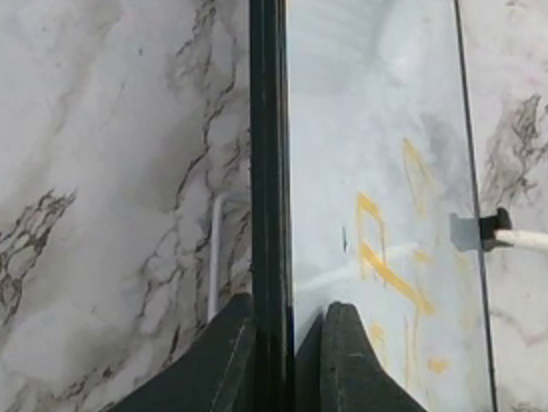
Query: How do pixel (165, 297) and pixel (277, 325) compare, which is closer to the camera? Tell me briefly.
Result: Pixel (277, 325) is in front.
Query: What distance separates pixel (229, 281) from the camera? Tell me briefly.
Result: Approximately 36.1 centimetres.
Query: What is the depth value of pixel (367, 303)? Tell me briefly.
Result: Around 17.5 centimetres.
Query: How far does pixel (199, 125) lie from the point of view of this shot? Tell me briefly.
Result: It's about 37.8 centimetres away.
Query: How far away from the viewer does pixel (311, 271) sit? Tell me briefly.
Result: That's 14.0 centimetres.
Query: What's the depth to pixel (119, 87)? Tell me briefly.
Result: The camera is 36.5 centimetres from pixel (119, 87).
